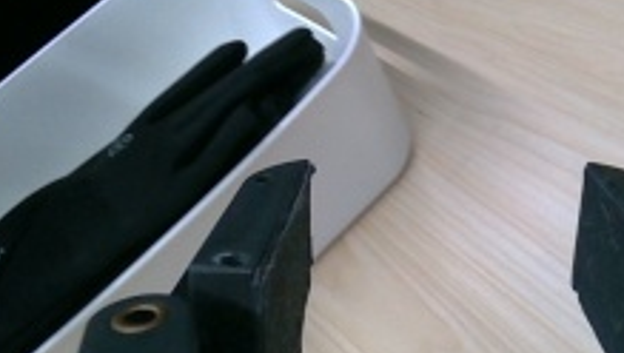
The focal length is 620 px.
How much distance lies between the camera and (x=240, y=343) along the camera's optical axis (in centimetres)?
7.3

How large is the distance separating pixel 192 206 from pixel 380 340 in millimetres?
107

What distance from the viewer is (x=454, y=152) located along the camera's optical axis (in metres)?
0.329

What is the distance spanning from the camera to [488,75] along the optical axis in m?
0.349

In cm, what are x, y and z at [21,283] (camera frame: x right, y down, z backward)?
(-10.8, 4.0, -24.7)

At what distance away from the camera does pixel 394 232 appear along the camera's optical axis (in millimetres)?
318

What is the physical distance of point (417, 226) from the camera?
0.313m

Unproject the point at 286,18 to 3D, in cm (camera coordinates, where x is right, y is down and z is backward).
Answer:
(-1.5, -9.8, -38.6)

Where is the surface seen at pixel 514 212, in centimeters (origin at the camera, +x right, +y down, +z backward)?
(9.8, 1.7, -29.2)

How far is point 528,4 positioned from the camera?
367mm

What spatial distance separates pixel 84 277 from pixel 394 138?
0.155 meters

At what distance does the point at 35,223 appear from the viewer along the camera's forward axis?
10.63 inches

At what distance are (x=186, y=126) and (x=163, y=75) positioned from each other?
0.561 feet

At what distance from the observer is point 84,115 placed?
0.414 meters

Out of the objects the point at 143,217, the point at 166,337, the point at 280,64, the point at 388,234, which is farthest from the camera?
the point at 388,234

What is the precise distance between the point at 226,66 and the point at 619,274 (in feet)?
0.832

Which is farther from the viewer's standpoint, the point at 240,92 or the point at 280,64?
the point at 280,64

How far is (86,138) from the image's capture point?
420 mm

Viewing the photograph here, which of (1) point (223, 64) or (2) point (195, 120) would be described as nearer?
(2) point (195, 120)

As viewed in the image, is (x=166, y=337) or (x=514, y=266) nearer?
(x=166, y=337)

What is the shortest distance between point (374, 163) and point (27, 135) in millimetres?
227

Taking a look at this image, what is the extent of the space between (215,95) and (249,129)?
0.116 feet

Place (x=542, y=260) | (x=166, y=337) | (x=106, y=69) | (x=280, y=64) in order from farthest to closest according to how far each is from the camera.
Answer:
(x=106, y=69), (x=280, y=64), (x=542, y=260), (x=166, y=337)
